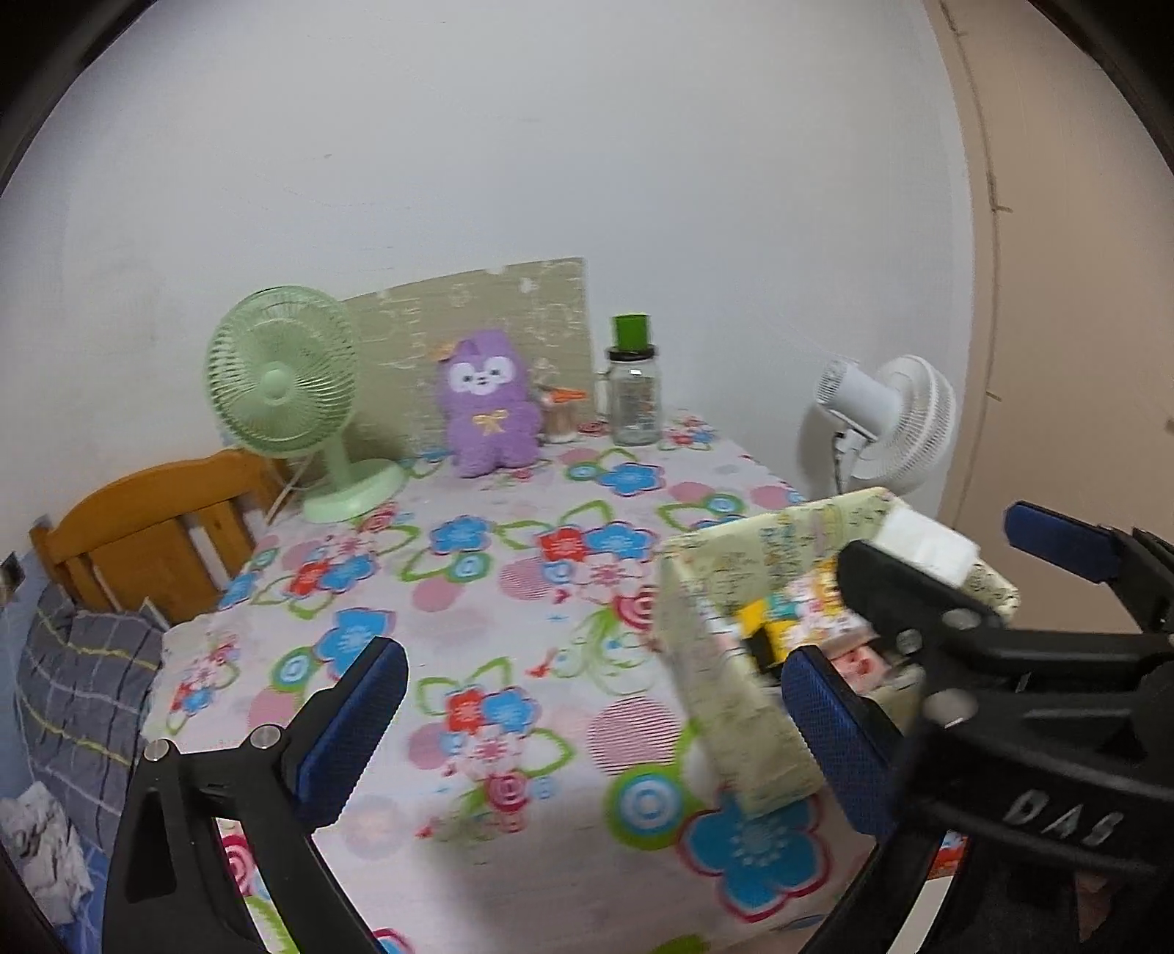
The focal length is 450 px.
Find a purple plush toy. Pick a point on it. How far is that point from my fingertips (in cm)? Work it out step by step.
Where the fingertips would meet: at (591, 631), depth: about 13.1 cm
Purple plush toy: at (483, 392), depth: about 59.6 cm
Forward = object depth - fingertip depth = 59.6 - 13.1 = 46.5 cm
Right of the fingertips: about -15.0 cm
Down from the fingertips: about -20.1 cm
Distance = sqrt(forward^2 + right^2 + down^2) = sqrt(46.5^2 + (-15.0)^2 + (-20.1)^2) = 52.8 cm
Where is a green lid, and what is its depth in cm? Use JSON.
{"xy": [629, 326], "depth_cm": 57.9}
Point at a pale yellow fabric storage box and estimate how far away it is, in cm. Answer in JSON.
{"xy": [723, 568], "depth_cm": 28.8}
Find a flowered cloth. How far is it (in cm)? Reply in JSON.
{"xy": [540, 800], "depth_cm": 22.7}
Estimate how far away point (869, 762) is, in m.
0.06
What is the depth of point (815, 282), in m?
0.73
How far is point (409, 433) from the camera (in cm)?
70.2
